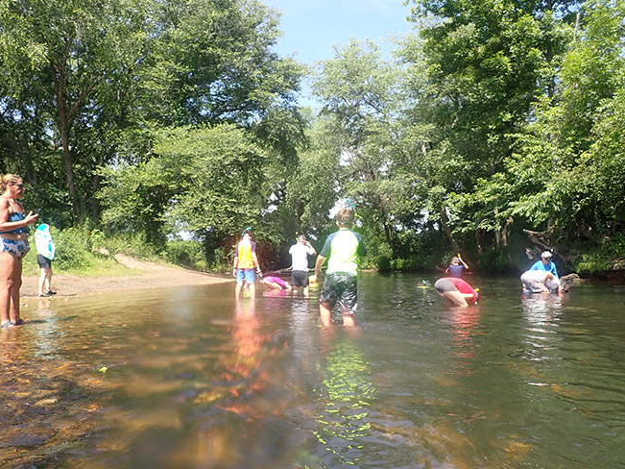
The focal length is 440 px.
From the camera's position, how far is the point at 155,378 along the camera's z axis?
422 cm

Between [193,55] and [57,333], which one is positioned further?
[193,55]

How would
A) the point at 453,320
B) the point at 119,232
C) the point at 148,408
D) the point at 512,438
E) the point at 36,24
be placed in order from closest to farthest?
the point at 512,438 → the point at 148,408 → the point at 453,320 → the point at 36,24 → the point at 119,232

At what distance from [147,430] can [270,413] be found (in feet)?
2.86

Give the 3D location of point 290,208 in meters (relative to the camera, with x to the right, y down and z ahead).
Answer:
(-2.22, -2.65, 44.05)

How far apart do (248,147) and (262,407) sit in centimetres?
2613

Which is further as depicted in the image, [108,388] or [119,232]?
[119,232]

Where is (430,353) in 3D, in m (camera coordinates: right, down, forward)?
(1.43, 1.43, 5.28)

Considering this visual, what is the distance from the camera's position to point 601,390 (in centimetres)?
380

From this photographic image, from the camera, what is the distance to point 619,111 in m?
16.5

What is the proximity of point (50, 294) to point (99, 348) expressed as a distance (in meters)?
8.17

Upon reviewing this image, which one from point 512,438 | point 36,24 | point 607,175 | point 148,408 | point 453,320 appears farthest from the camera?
point 36,24

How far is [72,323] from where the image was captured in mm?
7490

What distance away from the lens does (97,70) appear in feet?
85.4

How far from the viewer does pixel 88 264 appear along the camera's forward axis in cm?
1911

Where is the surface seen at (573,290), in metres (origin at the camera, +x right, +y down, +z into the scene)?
(8.51, 1.83, 14.22)

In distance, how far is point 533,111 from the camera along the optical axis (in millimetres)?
22732

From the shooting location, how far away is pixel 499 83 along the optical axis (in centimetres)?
2306

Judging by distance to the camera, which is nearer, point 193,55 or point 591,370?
point 591,370

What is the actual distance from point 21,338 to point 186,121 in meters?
27.9

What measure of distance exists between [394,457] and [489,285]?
659 inches

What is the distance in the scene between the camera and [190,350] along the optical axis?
5413 millimetres

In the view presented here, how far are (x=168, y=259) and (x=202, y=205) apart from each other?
14.3 ft
